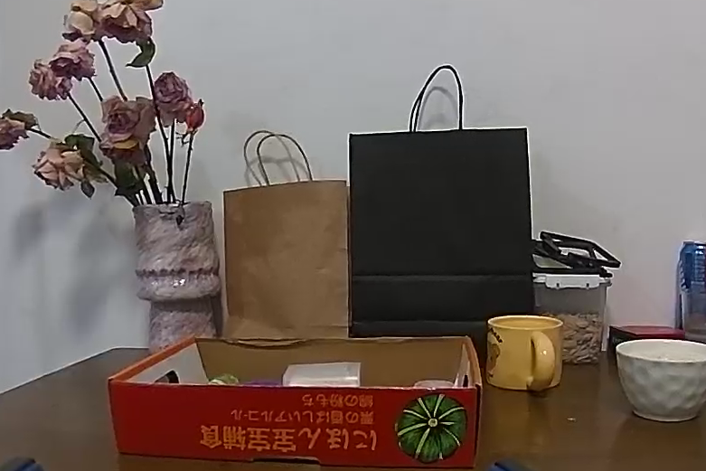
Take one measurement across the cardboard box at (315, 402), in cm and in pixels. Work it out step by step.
Real size ≈ 32.3 cm
Edge pixels: (109, 402), (479, 402)
Size in the image = 479 − 109 = 370 px
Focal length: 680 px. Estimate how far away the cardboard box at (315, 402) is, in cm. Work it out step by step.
Distance from the camera = focal length × real size ÷ size in the image = 680 × 32.3 ÷ 370 = 59.4 cm
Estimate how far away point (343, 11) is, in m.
0.989
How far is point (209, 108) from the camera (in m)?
1.080
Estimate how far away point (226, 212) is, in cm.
106.5
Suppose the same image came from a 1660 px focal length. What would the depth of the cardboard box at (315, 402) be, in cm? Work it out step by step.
Distance from the camera = focal length × real size ÷ size in the image = 1660 × 32.3 ÷ 370 = 144.9 cm
